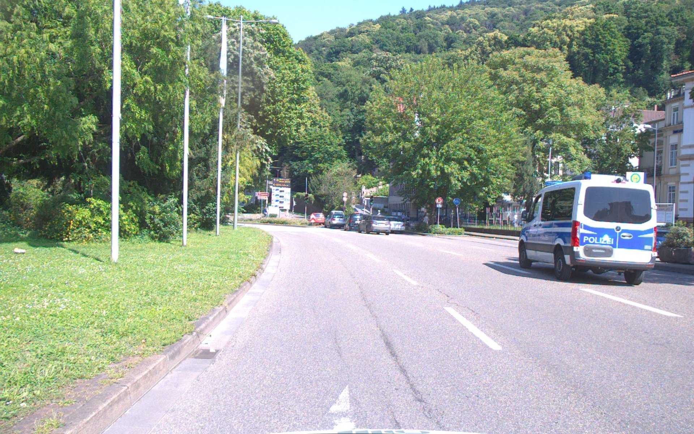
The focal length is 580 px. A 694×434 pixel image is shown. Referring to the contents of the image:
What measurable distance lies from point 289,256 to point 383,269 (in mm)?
4682

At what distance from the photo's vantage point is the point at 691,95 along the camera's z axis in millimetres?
17638

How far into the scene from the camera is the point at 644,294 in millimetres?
11768

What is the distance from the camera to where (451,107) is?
5012cm

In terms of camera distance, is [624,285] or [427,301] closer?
[427,301]

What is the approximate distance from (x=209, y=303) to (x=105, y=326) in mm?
2139

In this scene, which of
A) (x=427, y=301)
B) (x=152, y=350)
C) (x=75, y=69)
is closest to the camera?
(x=152, y=350)

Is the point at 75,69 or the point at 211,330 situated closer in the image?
the point at 211,330

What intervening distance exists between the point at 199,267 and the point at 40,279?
13.3 feet

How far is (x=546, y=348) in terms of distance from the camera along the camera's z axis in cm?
679

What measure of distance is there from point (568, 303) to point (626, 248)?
380 centimetres

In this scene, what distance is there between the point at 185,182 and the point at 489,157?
31.3 m

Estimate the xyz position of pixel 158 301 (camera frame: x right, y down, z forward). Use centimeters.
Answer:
(-271, 117, 814)

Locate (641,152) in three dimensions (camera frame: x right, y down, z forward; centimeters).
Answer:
(3525, -703, 7116)

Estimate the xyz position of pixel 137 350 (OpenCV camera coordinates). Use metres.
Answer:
(-2.04, 1.25, 5.55)

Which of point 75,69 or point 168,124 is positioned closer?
point 75,69

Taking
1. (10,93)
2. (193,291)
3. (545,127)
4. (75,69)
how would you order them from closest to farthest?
1. (193,291)
2. (10,93)
3. (75,69)
4. (545,127)

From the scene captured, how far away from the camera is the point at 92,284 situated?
941 centimetres

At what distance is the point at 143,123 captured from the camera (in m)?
17.3

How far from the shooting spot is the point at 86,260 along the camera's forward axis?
13056 mm

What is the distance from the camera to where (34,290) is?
27.6ft

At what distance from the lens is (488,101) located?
2082 inches

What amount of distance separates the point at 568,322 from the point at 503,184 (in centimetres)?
4647
